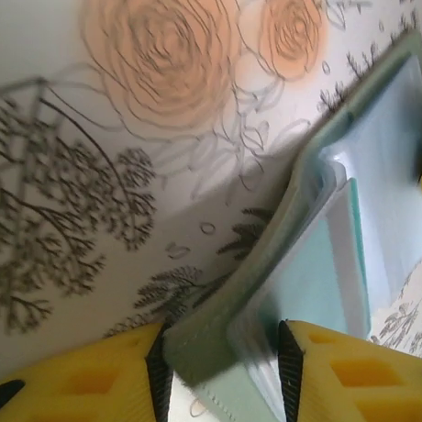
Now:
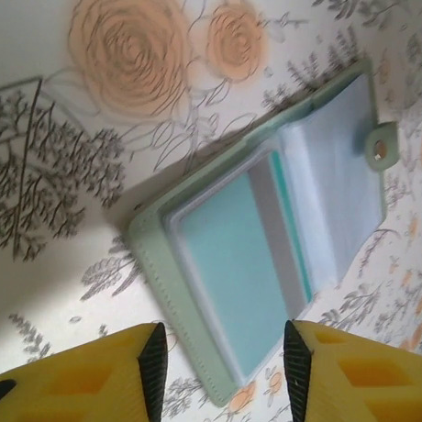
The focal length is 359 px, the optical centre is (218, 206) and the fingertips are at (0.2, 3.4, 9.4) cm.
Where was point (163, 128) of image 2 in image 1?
[204, 144]
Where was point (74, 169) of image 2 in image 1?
[89, 205]
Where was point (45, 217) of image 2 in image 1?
[50, 273]
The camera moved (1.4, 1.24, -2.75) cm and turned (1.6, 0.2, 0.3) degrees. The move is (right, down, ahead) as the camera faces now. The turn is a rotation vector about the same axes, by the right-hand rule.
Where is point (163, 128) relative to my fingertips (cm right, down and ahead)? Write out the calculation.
In image 1: (204, 144)
Lens distortion: small
Without the rotation = (204, 144) rotated by (-1.6, -0.2, -0.3) degrees = (203, 154)
Disparity in x = 203 - 163 = 40 px
Pixels from centre = 203 - 218 = -15 px
Depth = (focal length × move right - pixels from centre × move ahead) / disparity = (359 × 1.4 - (-15) × (-2.75)) / 40 = (502.6 - 41.25) / 40 = 461.35 / 40 = 11.5 cm
Right of the camera = (x - centre x) × depth / focal length = (163 - 218) × 11.5 / 359 = -1.8 cm
Down from the camera = (y - centre y) × depth / focal length = (128 - 206) × 11.5 / 359 = -2.5 cm
Offset = (right, down, depth) - fingertips = (-1.8, -2.5, 11.5) - (0.2, 3.4, 9.4) = (-2.0, -5.9, 2.1) cm
Between the fingers? no
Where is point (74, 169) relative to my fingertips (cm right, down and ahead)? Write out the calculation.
In image 1: (89, 205)
Lens distortion: small
Without the rotation = (89, 205) rotated by (-1.6, -0.2, -0.3) degrees = (88, 216)
Disparity in y = 216 - 169 = 47 px
Pixels from centre = 216 - 206 = 10 px
Depth = (focal length × move down - pixels from centre × move ahead) / disparity = (359 × 1.24 - 10 × (-2.75)) / 47 = (445.16 - (-27.5)) / 47 = 472.66 / 47 = 10.1 cm
Right of the camera = (x - centre x) × depth / focal length = (74 - 218) × 10.1 / 359 = -4.1 cm
Down from the camera = (y - centre y) × depth / focal length = (169 - 206) × 10.1 / 359 = -1.0 cm
Offset = (right, down, depth) - fingertips = (-4.1, -1.0, 10.1) - (0.2, 3.4, 9.4) = (-4.3, -4.4, 0.7) cm
Between the fingers? no
